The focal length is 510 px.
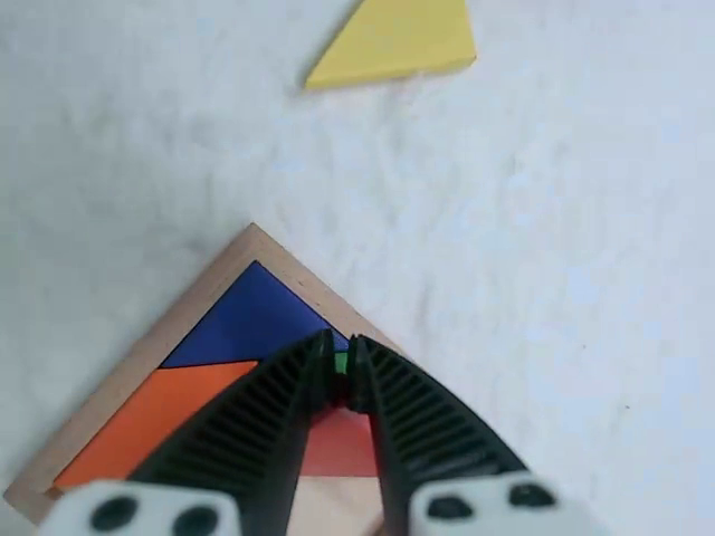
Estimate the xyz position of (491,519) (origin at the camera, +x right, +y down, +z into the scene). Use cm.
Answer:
(2.0, 3.6, 7.1)

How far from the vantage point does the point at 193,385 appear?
0.605 feet

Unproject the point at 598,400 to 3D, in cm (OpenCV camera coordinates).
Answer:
(10.0, 5.7, 20.7)

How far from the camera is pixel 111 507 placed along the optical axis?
0.07 m

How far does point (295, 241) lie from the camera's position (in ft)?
0.63

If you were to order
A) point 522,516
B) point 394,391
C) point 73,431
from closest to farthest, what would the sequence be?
point 522,516
point 394,391
point 73,431

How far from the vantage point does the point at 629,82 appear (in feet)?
0.70

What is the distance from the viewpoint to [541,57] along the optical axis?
0.21 meters

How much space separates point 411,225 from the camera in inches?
7.83

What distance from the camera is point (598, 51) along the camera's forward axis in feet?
0.69

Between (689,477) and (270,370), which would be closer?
(270,370)

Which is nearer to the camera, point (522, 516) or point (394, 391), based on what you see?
point (522, 516)

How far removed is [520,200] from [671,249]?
70 millimetres

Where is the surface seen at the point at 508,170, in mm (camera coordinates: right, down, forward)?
(64, -36, 205)

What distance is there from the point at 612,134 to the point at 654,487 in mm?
147

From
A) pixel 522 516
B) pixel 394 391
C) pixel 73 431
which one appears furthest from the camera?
pixel 73 431

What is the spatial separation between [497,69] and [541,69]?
0.061 feet

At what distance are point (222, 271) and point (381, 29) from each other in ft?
0.36

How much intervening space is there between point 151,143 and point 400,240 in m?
0.10

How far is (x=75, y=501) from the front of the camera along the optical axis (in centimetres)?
7.3

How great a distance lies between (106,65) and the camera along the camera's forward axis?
0.18 metres

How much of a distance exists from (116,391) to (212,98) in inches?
4.41

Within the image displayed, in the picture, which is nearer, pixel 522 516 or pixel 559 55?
pixel 522 516
